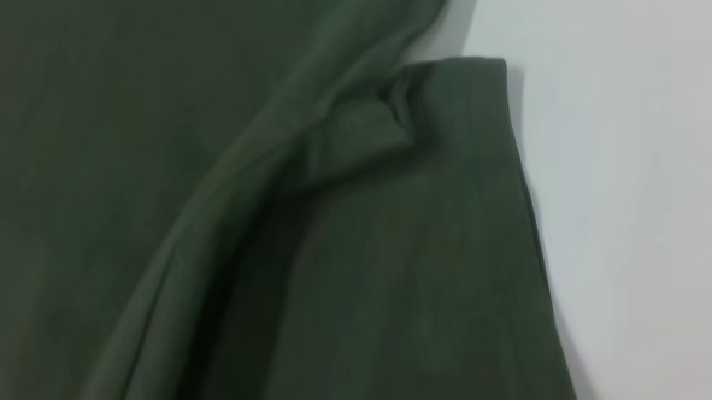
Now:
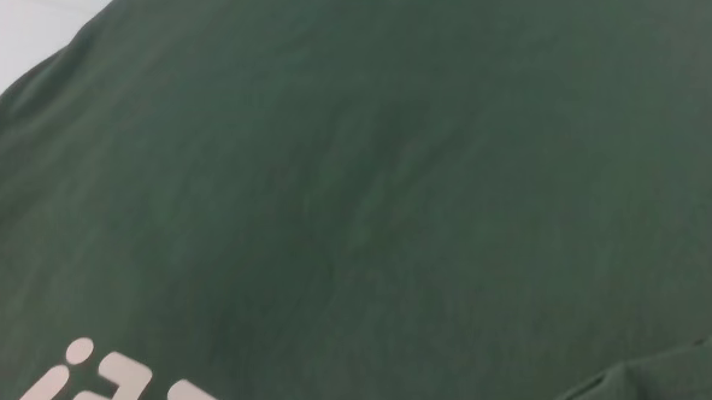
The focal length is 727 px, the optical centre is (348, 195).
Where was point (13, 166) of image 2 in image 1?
out of view
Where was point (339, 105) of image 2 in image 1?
out of view
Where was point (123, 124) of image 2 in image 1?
out of view
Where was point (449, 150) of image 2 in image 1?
out of view
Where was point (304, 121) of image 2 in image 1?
out of view
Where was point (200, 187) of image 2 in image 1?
out of view
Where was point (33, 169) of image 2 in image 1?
out of view
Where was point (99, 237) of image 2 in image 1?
out of view
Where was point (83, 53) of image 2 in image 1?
out of view
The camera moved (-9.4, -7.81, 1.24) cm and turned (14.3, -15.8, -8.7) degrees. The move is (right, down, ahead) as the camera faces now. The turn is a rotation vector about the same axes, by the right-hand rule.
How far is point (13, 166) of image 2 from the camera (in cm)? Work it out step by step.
Match in image 1: out of view, so can't triangulate
Depth by eye ≈ 44.6 cm
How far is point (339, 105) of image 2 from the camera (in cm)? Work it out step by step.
Match in image 1: out of view, so can't triangulate
Depth by eye ≈ 42.2 cm
